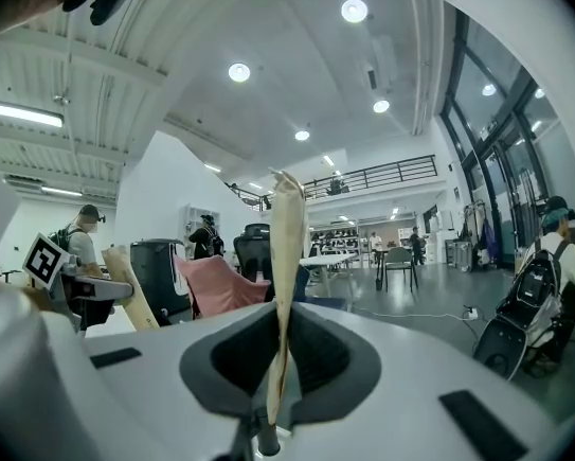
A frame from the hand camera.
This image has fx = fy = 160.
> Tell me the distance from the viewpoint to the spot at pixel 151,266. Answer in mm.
1642 millimetres or so.
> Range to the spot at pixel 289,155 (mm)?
About 6867 millimetres from the camera.
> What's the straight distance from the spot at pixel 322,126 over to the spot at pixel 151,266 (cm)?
My estimate is 653.6 centimetres.
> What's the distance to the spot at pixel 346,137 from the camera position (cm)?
It's roughly 551.0 centimetres from the lens.
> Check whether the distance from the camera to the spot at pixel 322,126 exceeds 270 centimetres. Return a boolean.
True
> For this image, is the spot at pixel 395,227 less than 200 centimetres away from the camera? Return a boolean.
False
